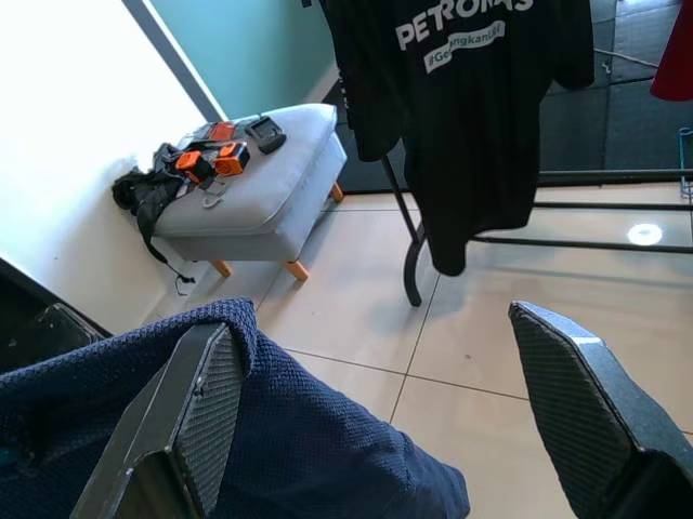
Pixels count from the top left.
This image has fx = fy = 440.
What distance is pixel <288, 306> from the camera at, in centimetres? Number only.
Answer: 128
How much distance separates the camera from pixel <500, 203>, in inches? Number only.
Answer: 33
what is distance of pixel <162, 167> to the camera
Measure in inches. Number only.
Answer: 50
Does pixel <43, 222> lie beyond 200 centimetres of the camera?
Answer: no
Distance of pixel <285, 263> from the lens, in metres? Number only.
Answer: 1.27
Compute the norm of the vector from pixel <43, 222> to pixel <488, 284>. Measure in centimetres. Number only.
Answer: 115
